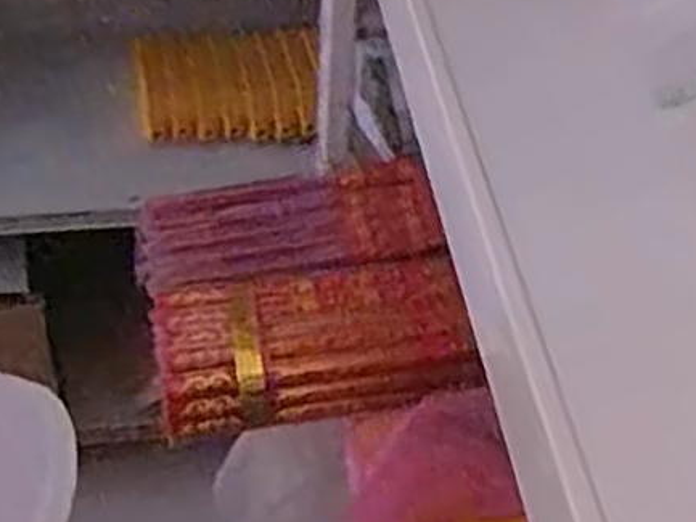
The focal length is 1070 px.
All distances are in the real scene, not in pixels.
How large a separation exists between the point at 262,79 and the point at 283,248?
49.7cm

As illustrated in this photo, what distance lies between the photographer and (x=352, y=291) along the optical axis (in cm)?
81.0

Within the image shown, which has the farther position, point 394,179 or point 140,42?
point 140,42

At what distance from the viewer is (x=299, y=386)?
0.765 metres

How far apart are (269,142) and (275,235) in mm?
479

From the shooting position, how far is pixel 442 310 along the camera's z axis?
0.787 m

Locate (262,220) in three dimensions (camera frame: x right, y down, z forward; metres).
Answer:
(-0.069, -0.033, 0.863)

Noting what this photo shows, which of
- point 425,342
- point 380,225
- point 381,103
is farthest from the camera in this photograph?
point 381,103

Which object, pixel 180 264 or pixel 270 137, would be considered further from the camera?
pixel 270 137

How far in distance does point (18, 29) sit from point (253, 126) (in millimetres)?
317

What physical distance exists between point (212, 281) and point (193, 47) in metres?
0.563

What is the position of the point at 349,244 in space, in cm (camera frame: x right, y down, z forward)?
(0.1, -1.3, 84.7)

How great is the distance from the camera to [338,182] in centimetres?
88.7

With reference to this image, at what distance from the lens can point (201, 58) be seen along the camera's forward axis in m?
1.297

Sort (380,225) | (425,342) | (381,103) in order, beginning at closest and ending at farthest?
1. (425,342)
2. (380,225)
3. (381,103)

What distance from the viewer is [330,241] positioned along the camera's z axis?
0.848 meters

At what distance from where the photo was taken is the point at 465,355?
768mm

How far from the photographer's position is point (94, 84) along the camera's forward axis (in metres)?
1.324

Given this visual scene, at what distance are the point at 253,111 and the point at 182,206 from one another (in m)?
0.433

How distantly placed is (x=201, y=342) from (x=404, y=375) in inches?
5.81

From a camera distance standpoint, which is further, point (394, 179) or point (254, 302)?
point (394, 179)

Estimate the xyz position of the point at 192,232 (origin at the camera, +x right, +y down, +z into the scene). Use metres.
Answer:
(-0.127, -0.024, 0.863)

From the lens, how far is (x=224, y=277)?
822mm
